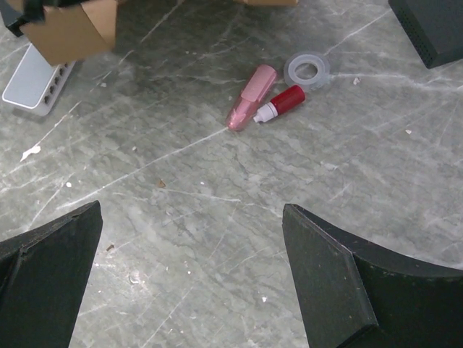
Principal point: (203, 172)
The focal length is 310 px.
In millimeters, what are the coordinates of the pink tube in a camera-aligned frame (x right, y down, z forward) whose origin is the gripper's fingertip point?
(65, -113, 207)
